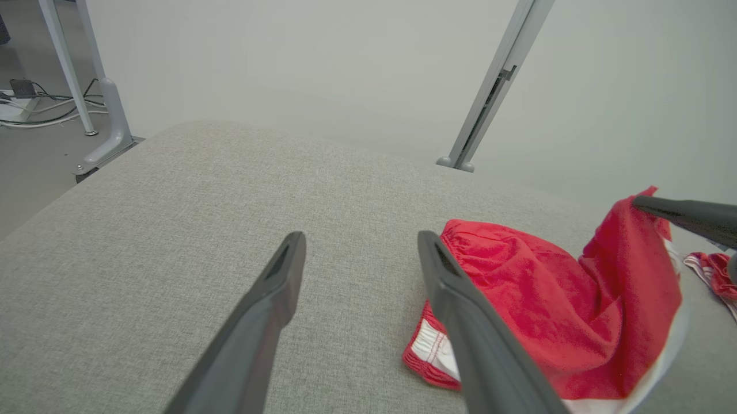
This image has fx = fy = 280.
> Give me the range from the camera to the shorts at pixel (535, 299).
20.6 cm
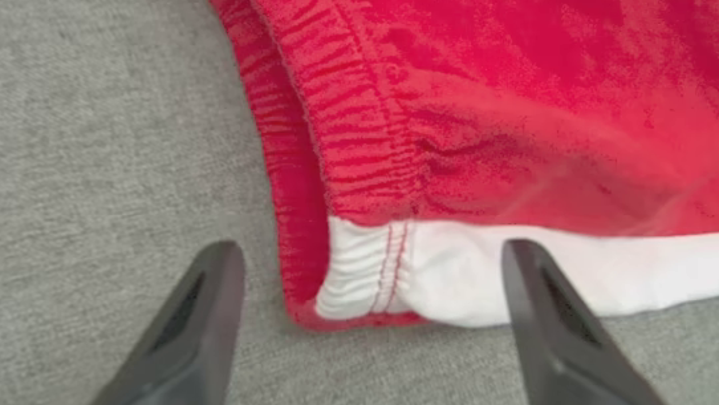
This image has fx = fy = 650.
> Give me the range from the camera to the surface at (303, 210).
14.3 cm
